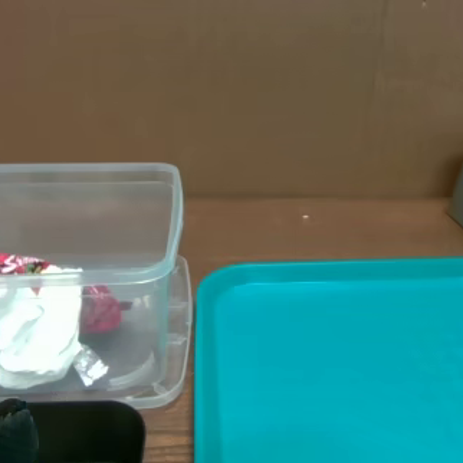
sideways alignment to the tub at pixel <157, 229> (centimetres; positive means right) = -10
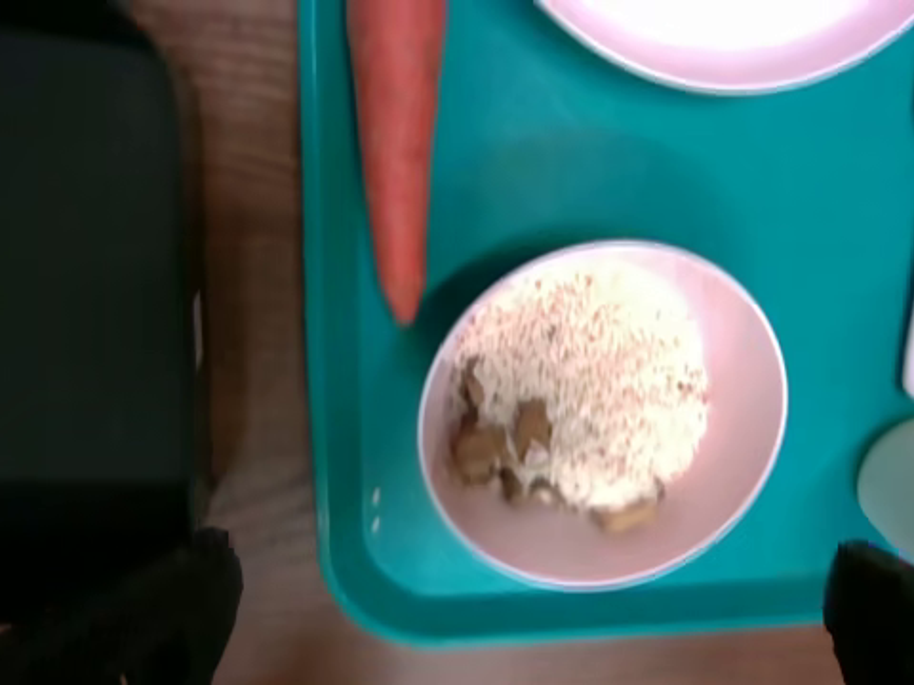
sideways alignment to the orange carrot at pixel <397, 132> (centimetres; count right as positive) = -4
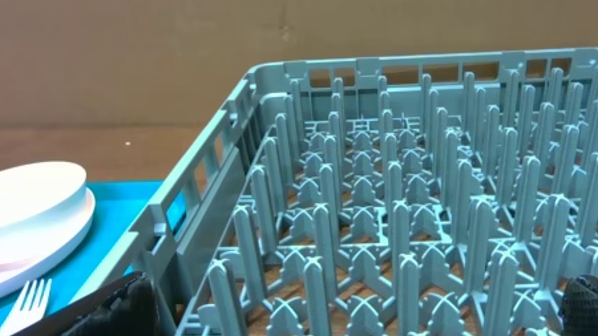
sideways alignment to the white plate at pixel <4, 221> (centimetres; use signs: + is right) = -31
